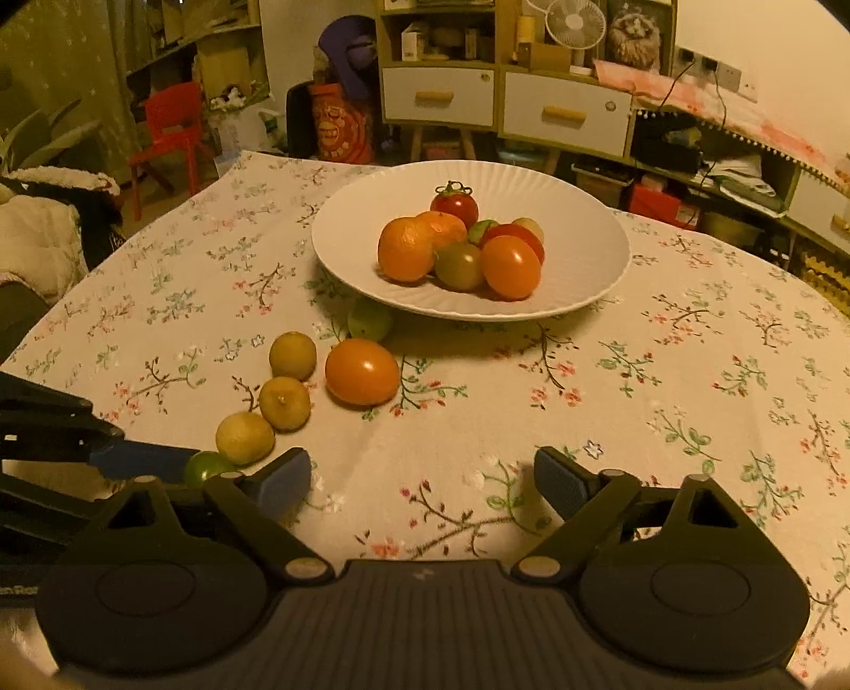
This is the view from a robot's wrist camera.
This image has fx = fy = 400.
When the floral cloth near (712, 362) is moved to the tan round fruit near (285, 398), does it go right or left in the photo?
left
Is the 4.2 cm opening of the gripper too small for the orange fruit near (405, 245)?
nope
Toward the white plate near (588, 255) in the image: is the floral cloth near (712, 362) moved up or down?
up
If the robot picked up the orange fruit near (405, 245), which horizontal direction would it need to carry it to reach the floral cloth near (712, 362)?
right
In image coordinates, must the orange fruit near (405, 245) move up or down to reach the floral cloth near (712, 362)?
down
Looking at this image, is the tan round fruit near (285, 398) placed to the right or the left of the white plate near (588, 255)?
left
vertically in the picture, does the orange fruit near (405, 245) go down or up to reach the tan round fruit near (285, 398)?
down
